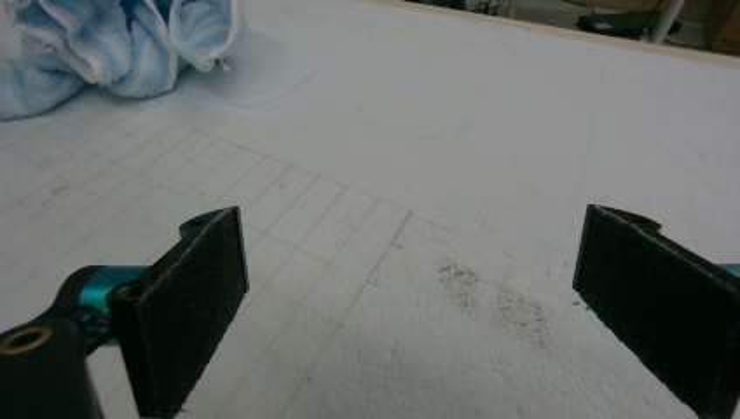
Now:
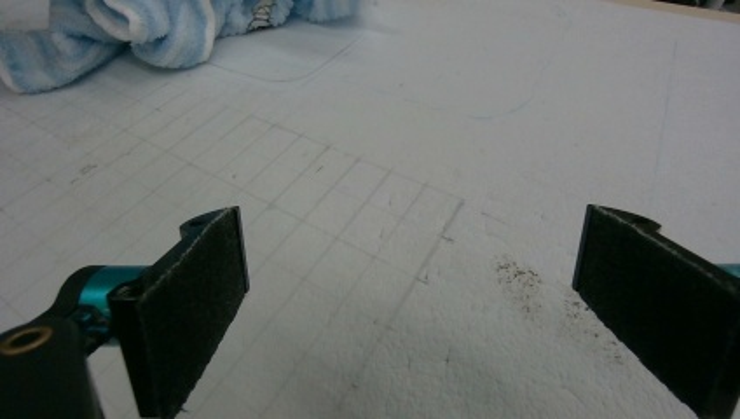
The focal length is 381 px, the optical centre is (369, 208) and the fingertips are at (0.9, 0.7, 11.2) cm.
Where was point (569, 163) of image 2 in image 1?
[507, 176]
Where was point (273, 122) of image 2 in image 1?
[240, 144]
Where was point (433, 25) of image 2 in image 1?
[390, 55]
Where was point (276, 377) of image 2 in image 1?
[237, 373]
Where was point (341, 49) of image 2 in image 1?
[304, 78]
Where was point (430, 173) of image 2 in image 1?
[383, 188]
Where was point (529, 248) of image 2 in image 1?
[469, 252]
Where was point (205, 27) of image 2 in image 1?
[168, 59]
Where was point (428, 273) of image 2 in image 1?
[378, 276]
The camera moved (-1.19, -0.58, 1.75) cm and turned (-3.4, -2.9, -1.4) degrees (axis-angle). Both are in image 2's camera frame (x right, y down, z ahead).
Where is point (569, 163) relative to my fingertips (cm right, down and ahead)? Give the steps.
In image 1: (507, 176)
Lens distortion: small
With the camera's turn undone = (507, 176) rotated by (3.4, 2.9, 1.4) degrees = (531, 156)
Shift in x = 531 - 569 = -38 px
Pixels from centre = 531 - 369 = 162 px
Depth = (focal length * move right - pixels from centre * move ahead) / shift = (381 * (-1.19) - 162 * 1.75) / (-38) = (-453.39 - 283.5) / (-38) = -736.89 / (-38) = 19.4 cm
Right of the camera ≈ 10.3 cm
Down from the camera ≈ -2.4 cm
Offset = (right, down, depth) - fingertips = (10.3, -2.4, 19.4) - (0.9, 0.7, 11.2) = (9.4, -3.1, 8.2) cm
Between the fingers? no
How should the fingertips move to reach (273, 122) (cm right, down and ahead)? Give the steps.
In image 1: (240, 144)
Lens distortion: small, but there's too little parallax to triangulate reliably
Depth by eye ≈ 22.4 cm
Right of the camera = (x - centre x) * depth / focal length = (273 - 369) * 22.4 / 381 = -5.6 cm
Down from the camera = (y - centre y) * depth / focal length = (122 - 208) * 22.4 / 381 = -5.1 cm
Offset = (right, down, depth) - fingertips = (-5.6, -5.1, 22.4) - (0.9, 0.7, 11.2) = (-6.5, -5.8, 11.2) cm
Between the fingers? no
